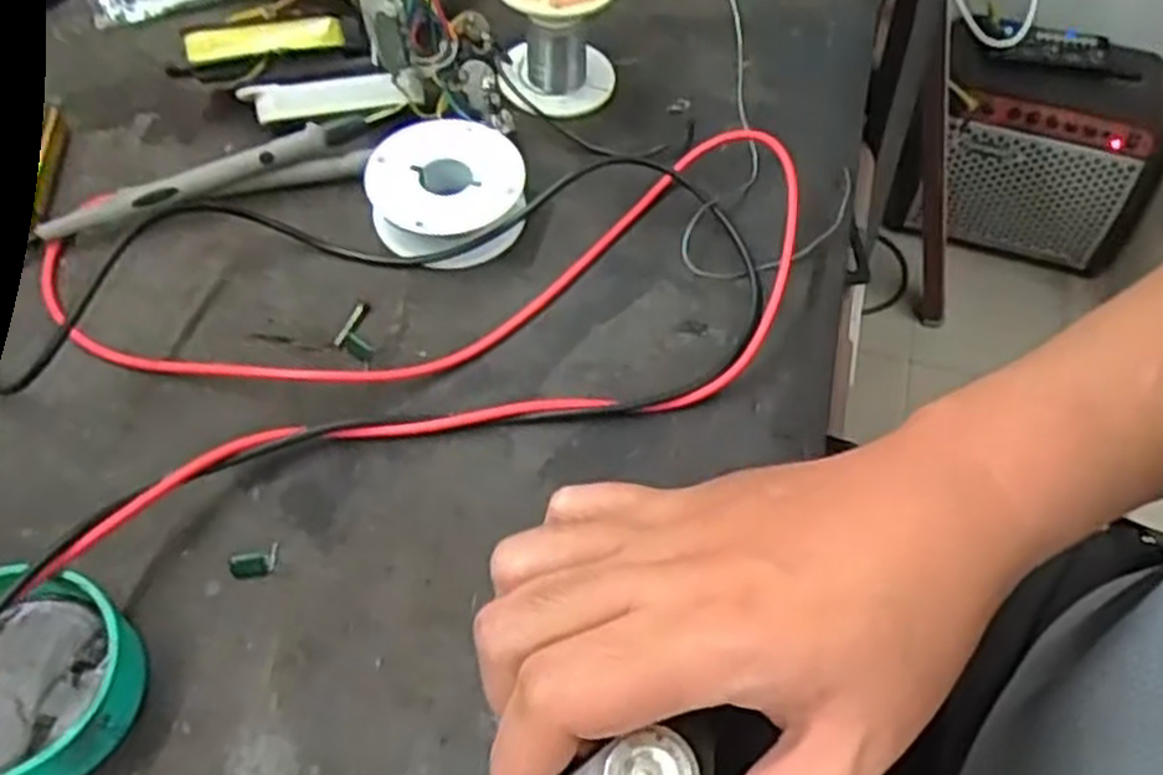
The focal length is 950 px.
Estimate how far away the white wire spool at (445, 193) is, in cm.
38.7
